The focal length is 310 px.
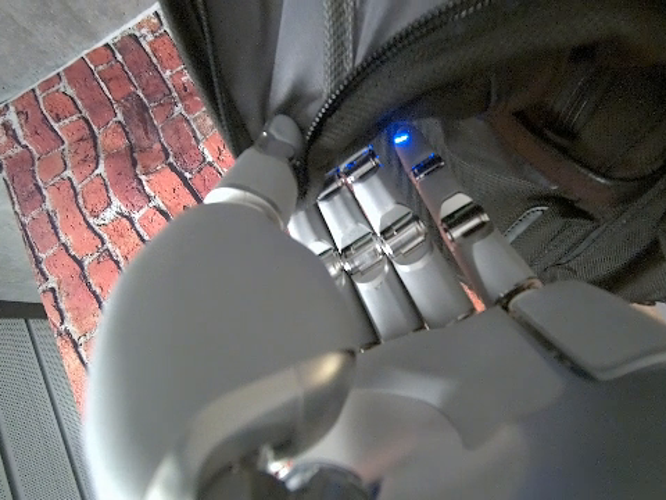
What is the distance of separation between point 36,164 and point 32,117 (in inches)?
5.06

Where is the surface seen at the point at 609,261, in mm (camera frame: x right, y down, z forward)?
(173, 7, 174)

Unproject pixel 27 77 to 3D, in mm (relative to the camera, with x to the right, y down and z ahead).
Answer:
(-732, -383, 847)

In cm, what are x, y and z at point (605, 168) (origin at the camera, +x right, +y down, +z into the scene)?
(13.1, -3.6, 13.5)

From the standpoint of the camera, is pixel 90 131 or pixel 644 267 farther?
pixel 90 131

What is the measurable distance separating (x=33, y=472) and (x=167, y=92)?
1.28 metres

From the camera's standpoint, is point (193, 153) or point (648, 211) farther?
point (193, 153)

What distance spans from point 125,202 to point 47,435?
1.10 metres

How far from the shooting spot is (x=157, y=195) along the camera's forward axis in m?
0.69

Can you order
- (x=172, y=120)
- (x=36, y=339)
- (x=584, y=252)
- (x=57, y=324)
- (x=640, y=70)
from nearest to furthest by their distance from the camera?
(x=640, y=70) → (x=584, y=252) → (x=57, y=324) → (x=172, y=120) → (x=36, y=339)

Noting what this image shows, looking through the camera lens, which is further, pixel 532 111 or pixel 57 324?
pixel 57 324

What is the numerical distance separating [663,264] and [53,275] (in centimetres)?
94.2

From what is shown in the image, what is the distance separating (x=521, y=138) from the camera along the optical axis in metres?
0.16

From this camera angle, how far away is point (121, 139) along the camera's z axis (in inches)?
30.58

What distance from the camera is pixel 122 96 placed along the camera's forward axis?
83.2cm

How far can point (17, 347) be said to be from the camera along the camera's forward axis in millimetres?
1350

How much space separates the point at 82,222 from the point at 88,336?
219 mm

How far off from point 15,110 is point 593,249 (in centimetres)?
116.8

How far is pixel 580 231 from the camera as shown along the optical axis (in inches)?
6.92

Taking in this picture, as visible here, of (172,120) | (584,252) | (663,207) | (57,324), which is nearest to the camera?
(663,207)

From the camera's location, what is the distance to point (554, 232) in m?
0.18

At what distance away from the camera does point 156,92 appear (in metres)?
0.83

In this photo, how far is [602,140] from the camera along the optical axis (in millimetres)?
127
